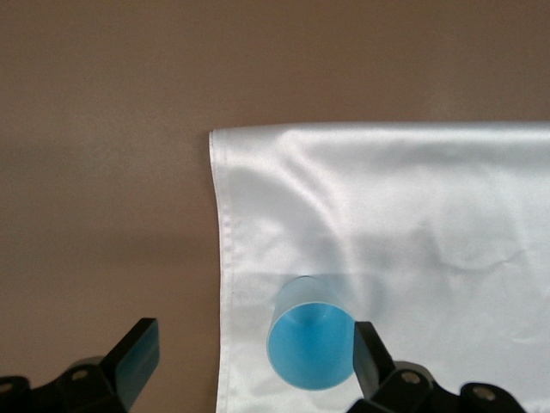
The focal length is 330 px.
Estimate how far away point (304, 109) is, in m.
0.316
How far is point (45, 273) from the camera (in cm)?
34.3
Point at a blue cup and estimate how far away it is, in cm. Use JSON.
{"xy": [310, 337], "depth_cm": 32.2}
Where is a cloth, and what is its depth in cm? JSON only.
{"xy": [421, 219], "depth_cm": 32.5}
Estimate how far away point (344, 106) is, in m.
0.315
